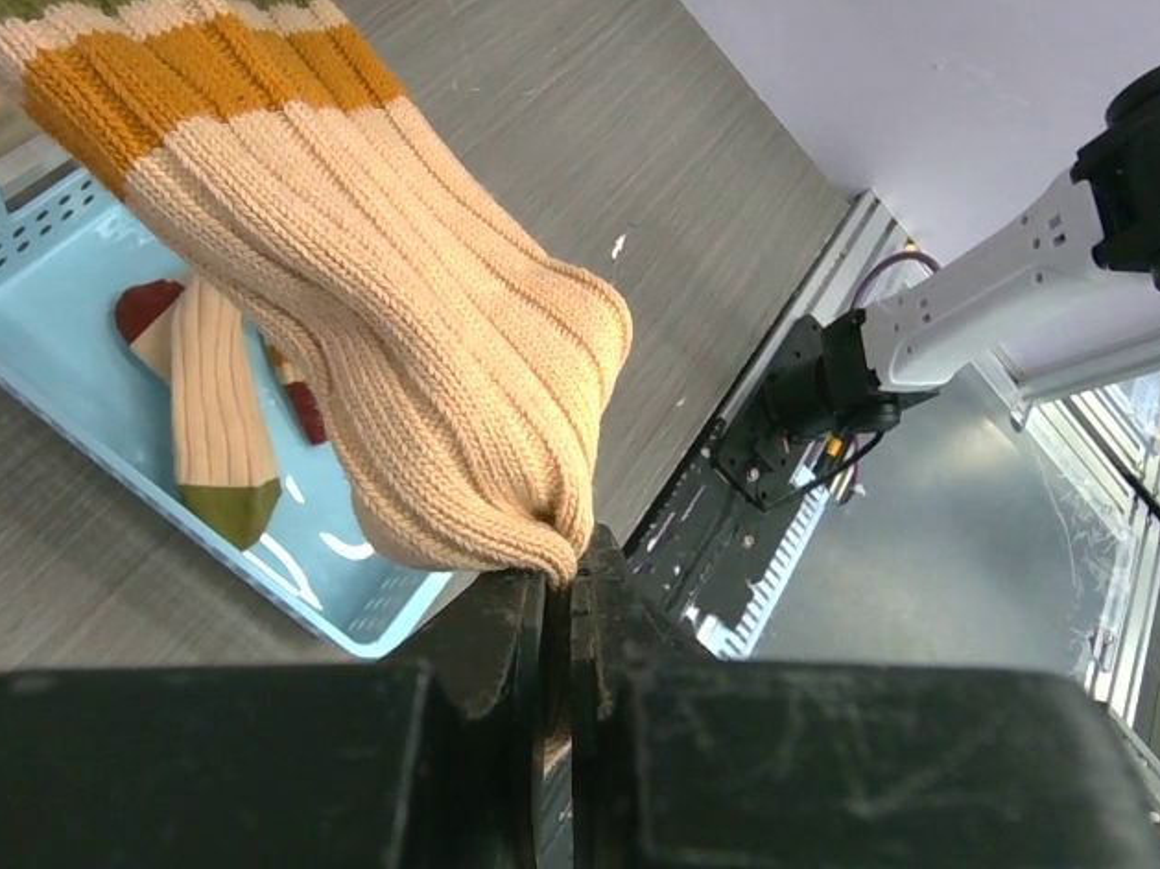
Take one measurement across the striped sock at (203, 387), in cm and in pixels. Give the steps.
Actual span ≈ 15.5 cm
Edge pixels: (164, 281), (258, 537)
Span in pixels = sqrt((258 - 164)^2 + (537 - 281)^2) = 273 px
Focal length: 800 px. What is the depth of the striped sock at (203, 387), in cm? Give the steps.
Depth = focal length * actual span / span in pixels = 800 * 15.5 / 273 = 45.4 cm
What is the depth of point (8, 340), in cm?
42.5
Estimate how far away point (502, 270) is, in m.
0.136
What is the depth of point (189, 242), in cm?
11.4
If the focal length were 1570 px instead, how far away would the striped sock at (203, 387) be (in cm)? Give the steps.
Depth = focal length * actual span / span in pixels = 1570 * 15.5 / 273 = 89.1 cm
